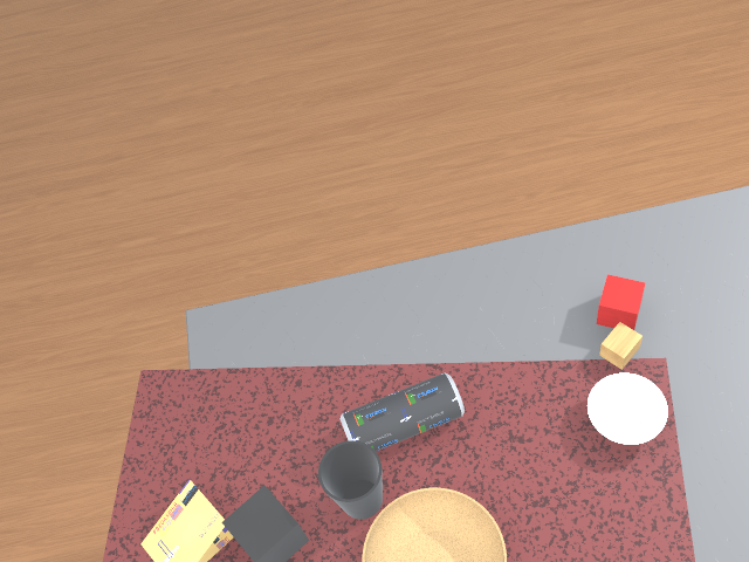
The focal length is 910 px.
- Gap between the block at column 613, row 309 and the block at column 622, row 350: 0.7 cm
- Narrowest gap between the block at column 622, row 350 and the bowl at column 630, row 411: 1.8 cm
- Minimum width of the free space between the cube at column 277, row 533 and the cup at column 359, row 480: 4.2 cm
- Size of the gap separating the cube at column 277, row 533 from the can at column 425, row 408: 9.6 cm
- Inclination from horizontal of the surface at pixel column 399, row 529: 31°
